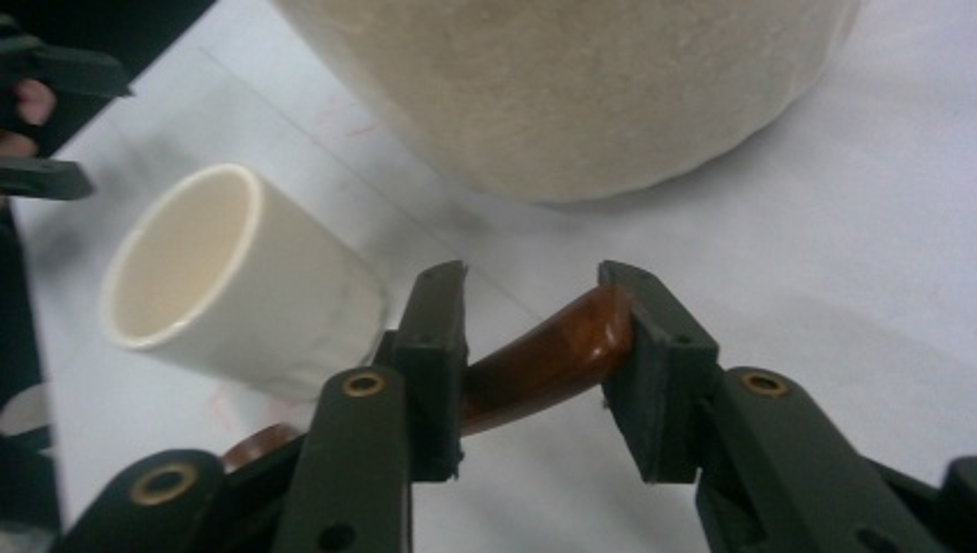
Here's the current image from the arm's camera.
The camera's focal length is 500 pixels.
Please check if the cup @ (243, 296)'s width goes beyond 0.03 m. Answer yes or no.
Yes.
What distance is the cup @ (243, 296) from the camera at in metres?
0.137 m.
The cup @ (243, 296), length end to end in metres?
0.089 m.
